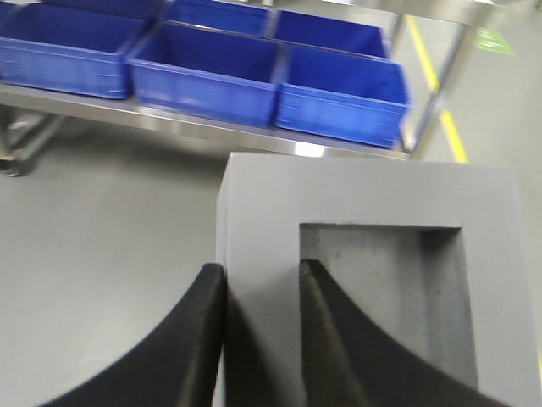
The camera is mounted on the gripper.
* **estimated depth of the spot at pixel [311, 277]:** 0.11 m
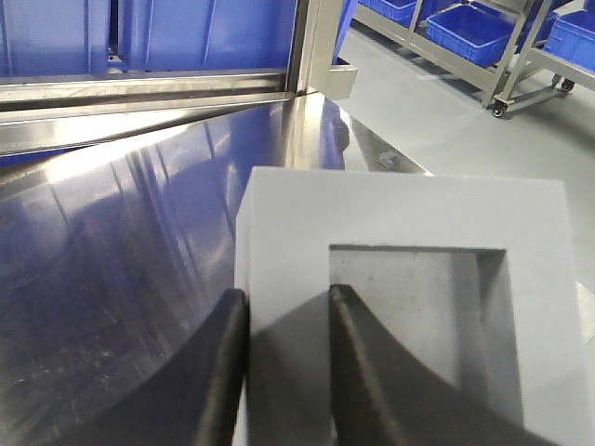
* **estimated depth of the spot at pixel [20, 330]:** 0.40 m
